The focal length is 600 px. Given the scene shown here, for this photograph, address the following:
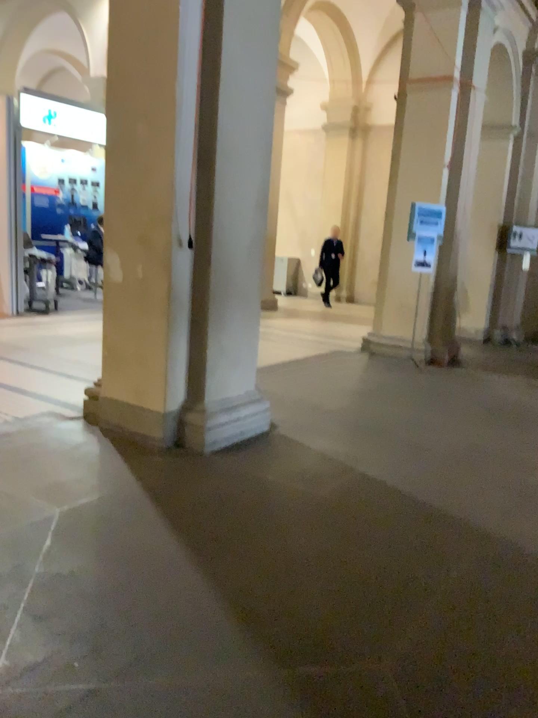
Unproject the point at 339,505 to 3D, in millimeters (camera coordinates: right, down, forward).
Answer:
(343, 736, 2988)

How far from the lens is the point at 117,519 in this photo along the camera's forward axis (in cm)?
269

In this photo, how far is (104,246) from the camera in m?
3.74

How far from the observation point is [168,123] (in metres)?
3.39

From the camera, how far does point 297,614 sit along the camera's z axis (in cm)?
208

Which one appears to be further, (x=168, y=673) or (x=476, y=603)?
(x=476, y=603)

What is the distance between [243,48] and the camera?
346 centimetres

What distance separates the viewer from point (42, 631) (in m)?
1.91

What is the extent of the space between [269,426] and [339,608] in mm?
2107

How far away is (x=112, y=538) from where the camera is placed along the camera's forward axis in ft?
8.23

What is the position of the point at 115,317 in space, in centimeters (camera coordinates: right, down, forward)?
(-97, -25, 376)

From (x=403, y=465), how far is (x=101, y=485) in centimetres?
176

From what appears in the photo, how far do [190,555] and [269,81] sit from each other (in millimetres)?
2838

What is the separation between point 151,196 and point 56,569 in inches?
83.4

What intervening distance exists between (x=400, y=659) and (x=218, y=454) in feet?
6.26

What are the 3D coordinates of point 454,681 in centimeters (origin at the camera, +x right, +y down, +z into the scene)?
(56, 98, 182)

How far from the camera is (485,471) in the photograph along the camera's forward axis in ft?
12.0

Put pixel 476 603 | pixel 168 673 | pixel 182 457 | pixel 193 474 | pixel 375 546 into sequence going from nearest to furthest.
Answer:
1. pixel 168 673
2. pixel 476 603
3. pixel 375 546
4. pixel 193 474
5. pixel 182 457

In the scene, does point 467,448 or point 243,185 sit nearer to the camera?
point 243,185

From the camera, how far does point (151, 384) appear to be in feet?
11.8

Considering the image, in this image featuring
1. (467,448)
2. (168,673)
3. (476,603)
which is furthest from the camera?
(467,448)

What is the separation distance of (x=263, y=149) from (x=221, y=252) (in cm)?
69
